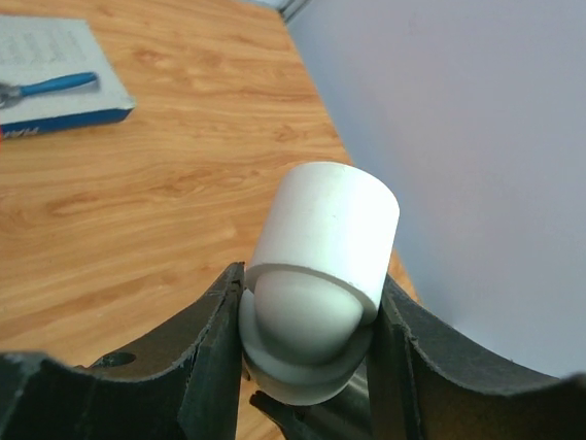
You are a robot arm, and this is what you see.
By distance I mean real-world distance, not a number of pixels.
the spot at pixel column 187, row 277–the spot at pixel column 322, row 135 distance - 41.9 centimetres
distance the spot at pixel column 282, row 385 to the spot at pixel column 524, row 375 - 5.9 centimetres
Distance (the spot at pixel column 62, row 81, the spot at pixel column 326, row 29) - 59.6 centimetres
